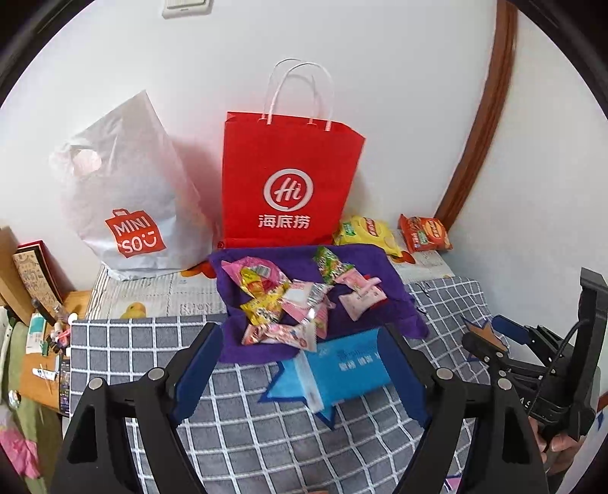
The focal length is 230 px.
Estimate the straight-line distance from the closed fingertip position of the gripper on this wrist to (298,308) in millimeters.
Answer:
213

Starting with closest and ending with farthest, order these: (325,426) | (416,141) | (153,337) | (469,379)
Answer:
(325,426)
(153,337)
(469,379)
(416,141)

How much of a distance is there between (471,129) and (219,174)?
0.731m

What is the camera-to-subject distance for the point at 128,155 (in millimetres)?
206

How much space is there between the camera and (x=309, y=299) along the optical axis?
1.087 feet

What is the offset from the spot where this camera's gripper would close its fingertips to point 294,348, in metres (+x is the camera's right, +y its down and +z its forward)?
(-0.007, 0.084, 0.184)

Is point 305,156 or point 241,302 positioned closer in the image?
point 305,156

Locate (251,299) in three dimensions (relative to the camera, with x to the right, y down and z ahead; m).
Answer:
(-0.081, 0.060, 0.388)

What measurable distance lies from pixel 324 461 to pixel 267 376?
15.0 cm

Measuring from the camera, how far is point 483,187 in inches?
21.01

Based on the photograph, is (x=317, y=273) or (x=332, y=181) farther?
(x=317, y=273)

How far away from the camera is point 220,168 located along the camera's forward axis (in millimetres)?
422

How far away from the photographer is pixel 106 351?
25.2 cm

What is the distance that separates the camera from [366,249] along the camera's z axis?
0.508 meters

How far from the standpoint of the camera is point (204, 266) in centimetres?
43.2

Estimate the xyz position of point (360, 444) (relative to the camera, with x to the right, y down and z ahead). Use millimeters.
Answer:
(84, 250, 245)

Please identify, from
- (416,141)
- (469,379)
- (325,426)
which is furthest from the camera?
(416,141)

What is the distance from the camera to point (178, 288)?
0.381m

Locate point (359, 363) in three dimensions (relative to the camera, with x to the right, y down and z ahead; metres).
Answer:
(0.079, 0.131, 0.283)

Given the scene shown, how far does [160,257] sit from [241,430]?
304 millimetres

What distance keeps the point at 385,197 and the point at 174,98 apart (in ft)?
1.849

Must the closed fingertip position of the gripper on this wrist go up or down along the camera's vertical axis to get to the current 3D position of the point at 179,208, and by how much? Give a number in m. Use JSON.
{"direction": "up", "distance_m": 0.119}

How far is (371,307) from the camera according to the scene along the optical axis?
1.378 ft

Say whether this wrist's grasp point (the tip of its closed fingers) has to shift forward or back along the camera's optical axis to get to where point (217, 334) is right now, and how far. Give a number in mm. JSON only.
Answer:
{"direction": "back", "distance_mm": 27}

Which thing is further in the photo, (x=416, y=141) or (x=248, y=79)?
(x=416, y=141)

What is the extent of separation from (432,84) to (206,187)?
59.1 centimetres

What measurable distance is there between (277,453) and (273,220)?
37.8 centimetres
